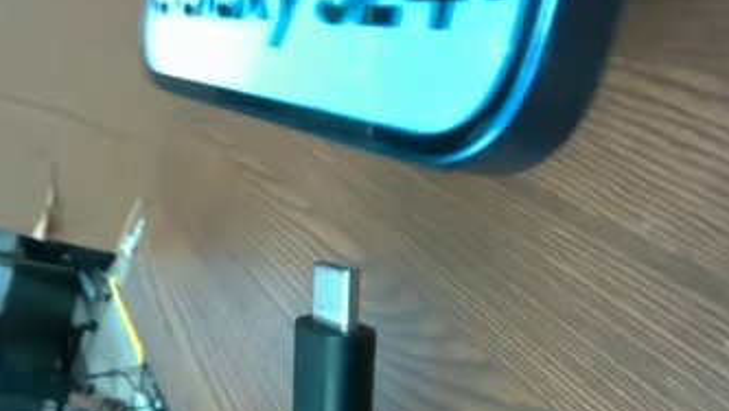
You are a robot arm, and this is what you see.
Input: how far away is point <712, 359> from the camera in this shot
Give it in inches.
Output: 10.9
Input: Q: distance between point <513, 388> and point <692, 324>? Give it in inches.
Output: 3.8
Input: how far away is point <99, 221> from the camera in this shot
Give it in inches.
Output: 33.0
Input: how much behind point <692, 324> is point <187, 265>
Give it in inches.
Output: 17.0
